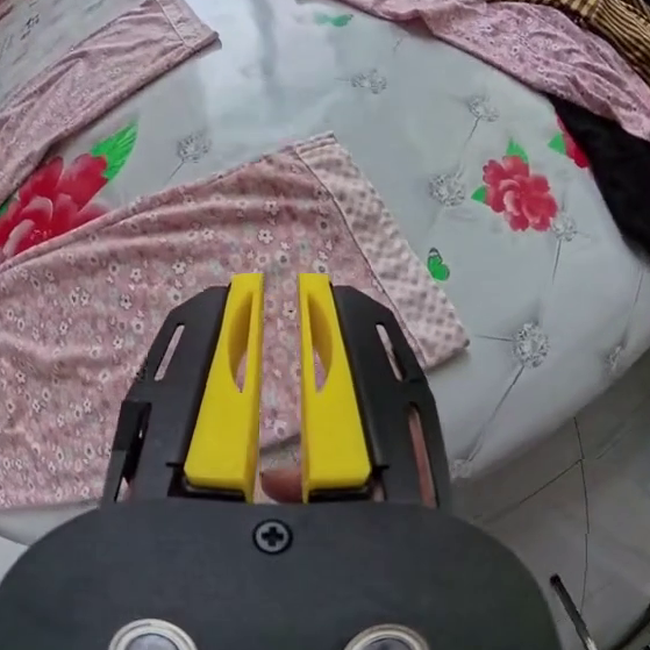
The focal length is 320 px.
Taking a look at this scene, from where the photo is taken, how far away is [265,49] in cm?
29.6

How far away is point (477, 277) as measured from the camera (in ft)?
0.867

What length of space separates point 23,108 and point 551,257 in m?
0.741

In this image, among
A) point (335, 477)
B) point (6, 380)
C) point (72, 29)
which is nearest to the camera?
point (335, 477)

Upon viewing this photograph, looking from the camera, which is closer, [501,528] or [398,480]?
[398,480]

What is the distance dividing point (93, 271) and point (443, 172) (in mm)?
348

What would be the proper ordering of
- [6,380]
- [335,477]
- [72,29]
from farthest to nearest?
[72,29] → [6,380] → [335,477]

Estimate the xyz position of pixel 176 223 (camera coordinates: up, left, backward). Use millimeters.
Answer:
(89, 131, -260)

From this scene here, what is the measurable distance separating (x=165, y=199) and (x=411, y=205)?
0.224m

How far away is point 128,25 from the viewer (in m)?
0.310

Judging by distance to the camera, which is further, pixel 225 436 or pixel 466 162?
pixel 466 162

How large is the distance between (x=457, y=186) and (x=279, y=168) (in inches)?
6.54

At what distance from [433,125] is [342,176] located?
0.118 m

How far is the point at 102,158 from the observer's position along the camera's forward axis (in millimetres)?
274

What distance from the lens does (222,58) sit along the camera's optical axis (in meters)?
0.293

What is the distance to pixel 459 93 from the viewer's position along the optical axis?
293 millimetres

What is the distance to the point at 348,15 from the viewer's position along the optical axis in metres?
0.307

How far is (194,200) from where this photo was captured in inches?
10.45

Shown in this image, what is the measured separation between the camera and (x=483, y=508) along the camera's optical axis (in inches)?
9.91

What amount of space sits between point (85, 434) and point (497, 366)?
36.3cm

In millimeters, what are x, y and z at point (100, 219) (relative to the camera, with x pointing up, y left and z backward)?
(101, 218, -257)

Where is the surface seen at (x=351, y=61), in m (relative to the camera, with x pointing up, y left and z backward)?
(0.292, -0.044, -0.294)

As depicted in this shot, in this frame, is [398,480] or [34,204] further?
[34,204]
